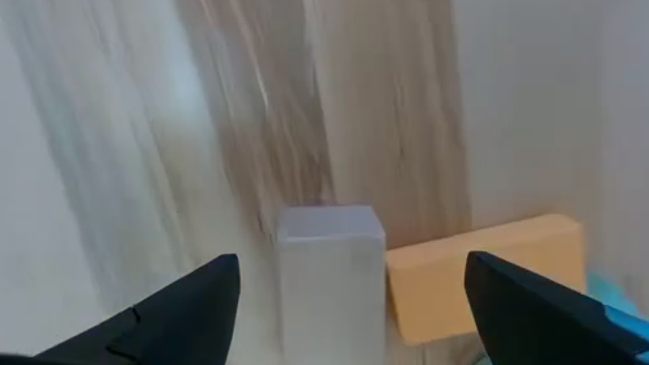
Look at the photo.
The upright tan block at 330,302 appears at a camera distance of 121 mm.
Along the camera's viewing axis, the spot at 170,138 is 135 mm out.
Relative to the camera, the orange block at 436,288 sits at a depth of 136 mm.
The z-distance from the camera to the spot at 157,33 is 128 mm.
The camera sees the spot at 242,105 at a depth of 134 mm.
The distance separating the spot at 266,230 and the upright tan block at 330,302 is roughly 36 mm.
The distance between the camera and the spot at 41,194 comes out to 137 mm.
